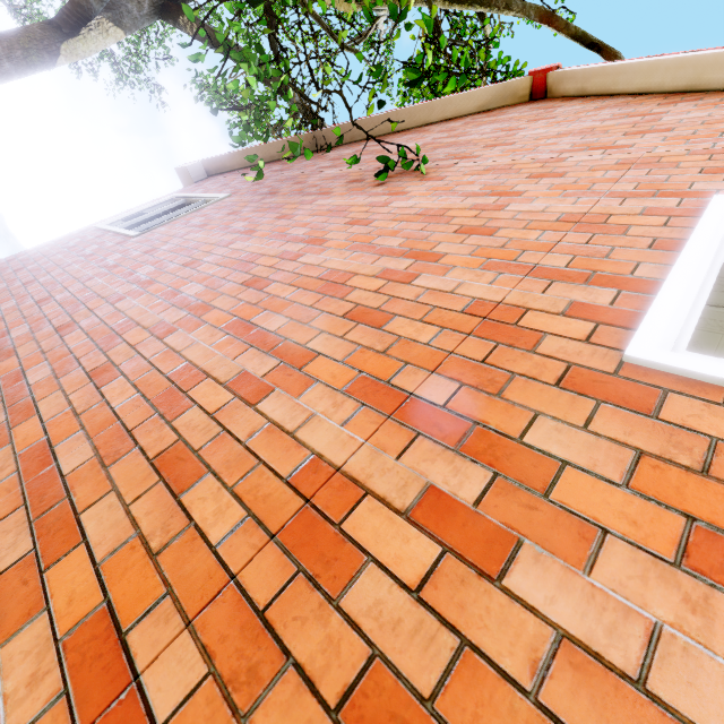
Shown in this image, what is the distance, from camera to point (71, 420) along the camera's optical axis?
163 centimetres

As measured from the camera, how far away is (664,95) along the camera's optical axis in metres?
3.69

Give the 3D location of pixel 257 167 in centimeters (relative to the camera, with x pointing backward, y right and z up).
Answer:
(-407, -118, 218)

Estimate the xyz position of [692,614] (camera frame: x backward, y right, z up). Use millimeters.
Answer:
(-664, 607, -463)

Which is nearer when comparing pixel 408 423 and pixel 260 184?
pixel 408 423

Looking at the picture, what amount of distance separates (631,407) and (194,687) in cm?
127

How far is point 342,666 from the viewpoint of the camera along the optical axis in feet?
2.37

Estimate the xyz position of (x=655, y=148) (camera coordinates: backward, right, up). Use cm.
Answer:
(-257, 208, 151)

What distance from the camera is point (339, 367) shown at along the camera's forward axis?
58.1 inches

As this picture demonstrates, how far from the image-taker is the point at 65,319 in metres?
2.68

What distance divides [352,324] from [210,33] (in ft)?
27.4

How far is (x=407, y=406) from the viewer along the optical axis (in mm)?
1222

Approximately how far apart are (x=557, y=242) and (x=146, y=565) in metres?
2.15

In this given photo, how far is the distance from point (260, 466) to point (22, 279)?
4618 millimetres

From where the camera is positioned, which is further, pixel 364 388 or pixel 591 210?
pixel 591 210

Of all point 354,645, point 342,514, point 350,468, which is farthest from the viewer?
point 350,468

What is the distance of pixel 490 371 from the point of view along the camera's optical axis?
126 centimetres

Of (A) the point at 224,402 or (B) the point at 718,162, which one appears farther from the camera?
(B) the point at 718,162

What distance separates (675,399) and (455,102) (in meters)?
6.07

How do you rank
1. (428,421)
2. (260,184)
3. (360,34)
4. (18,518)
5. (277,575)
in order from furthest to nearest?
1. (360,34)
2. (260,184)
3. (18,518)
4. (428,421)
5. (277,575)

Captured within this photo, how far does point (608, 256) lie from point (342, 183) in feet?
10.1

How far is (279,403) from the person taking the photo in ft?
4.55

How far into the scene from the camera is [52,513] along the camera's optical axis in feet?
4.01
